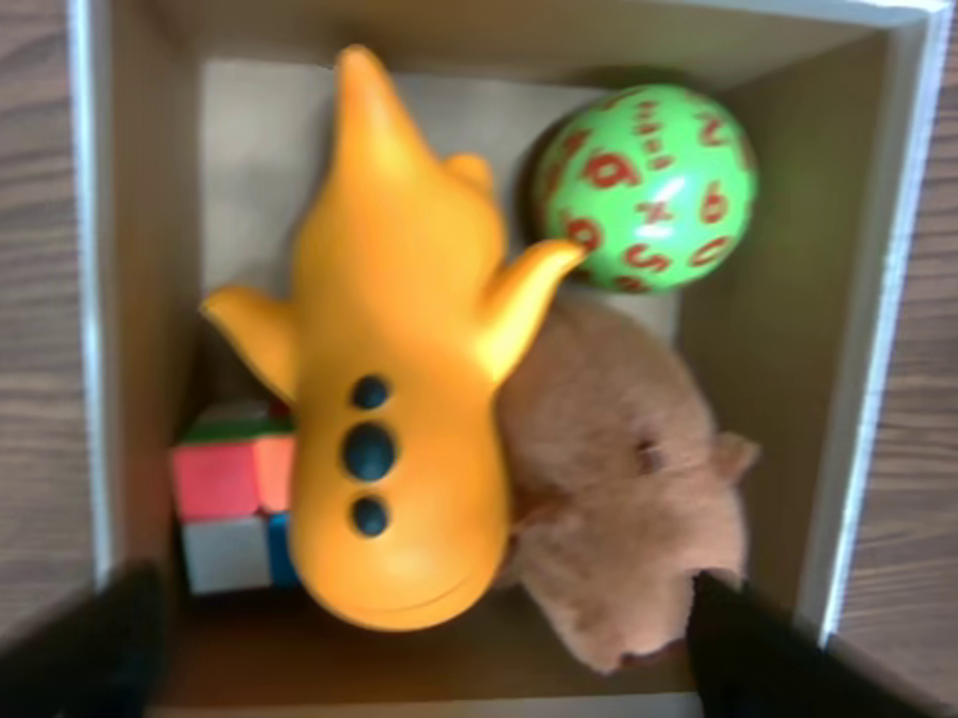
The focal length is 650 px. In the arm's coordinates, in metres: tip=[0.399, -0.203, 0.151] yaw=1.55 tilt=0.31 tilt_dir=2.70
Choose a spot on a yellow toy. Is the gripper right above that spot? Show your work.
Yellow toy: pixel (386, 352)
Where the gripper would land: (397, 470)
Offset right in the image: about -0.002 m
Offset up in the image: about 0.025 m
Image right, in the arm's axes = (cos(yaw), sin(yaw)) = (cos(1.55), sin(1.55)) = (0.021, 1.000)
Image up, in the arm's axes = (-sin(yaw), cos(yaw)) = (-1.000, 0.021)
Move = offset right * image right + offset up * image up = -0.002 * (0.021, 1.000) + 0.025 * (-1.000, 0.021) = (-0.025, -0.001) m
Target = tip + move = (0.399, -0.203) + (-0.025, -0.001) = (0.374, -0.204) m
Distance to move = sqrt((-0.025)^2 + (-0.001)^2) = 0.025 m
Lined up (within 0.02 m)? 0.025 >= 0.02, so no
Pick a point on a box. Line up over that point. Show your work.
Box: pixel (200, 70)
Where the gripper would land: (397, 470)
Offset right in the image: about -0.058 m
Offset up in the image: about 0.108 m
Image right, in the arm's axes = (cos(yaw), sin(yaw)) = (cos(1.55), sin(1.55)) = (0.021, 1.000)
Image up, in the arm's axes = (-sin(yaw), cos(yaw)) = (-1.000, 0.021)
Move = offset right * image right + offset up * image up = -0.058 * (0.021, 1.000) + 0.108 * (-1.000, 0.021) = (-0.109, -0.056) m
Target = tip + move = (0.399, -0.203) + (-0.109, -0.056) = (0.290, -0.259) m
Distance to move = sqrt((-0.109)^2 + (-0.056)^2) = 0.123 m
Lined up to begin with (within 0.02 m)? 0.123 >= 0.02, so no
